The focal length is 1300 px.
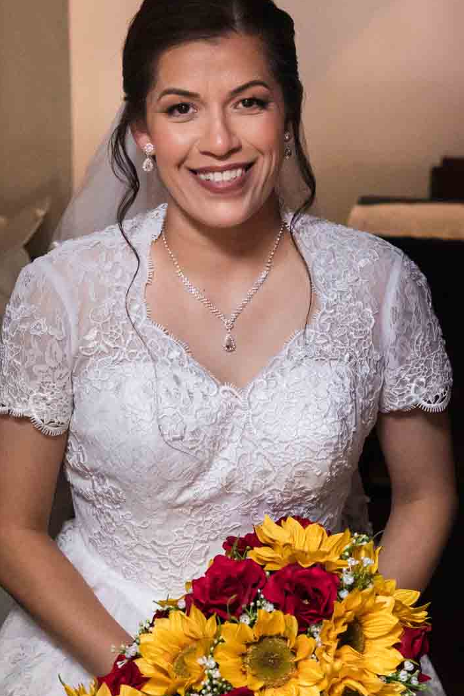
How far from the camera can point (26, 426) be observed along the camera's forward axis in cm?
176

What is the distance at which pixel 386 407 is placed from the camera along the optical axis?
1.85m

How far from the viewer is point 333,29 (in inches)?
203

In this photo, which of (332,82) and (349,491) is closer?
(349,491)

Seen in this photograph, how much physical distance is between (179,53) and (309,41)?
3579 mm

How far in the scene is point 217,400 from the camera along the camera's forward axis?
172 centimetres

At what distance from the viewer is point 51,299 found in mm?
1771

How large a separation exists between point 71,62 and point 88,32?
0.14 m

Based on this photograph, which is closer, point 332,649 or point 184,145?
point 332,649

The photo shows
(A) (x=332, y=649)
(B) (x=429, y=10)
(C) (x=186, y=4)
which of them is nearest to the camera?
(A) (x=332, y=649)

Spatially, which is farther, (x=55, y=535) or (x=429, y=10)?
(x=429, y=10)

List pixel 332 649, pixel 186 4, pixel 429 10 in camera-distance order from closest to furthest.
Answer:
pixel 332 649 → pixel 186 4 → pixel 429 10

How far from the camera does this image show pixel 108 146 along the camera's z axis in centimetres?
192

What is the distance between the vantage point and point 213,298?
1820 mm

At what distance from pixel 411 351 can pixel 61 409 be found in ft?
1.64

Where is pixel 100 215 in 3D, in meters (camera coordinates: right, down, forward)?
(-0.20, -0.20, 2.01)

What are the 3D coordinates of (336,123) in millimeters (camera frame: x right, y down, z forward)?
(413, -888, 5156)

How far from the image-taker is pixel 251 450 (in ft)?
5.68

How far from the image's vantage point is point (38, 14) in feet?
14.2

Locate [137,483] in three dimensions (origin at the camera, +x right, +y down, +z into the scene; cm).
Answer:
(-13, 18, 174)

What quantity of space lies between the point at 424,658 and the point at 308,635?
2.52ft

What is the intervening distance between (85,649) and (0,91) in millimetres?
2503

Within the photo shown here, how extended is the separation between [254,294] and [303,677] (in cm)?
62
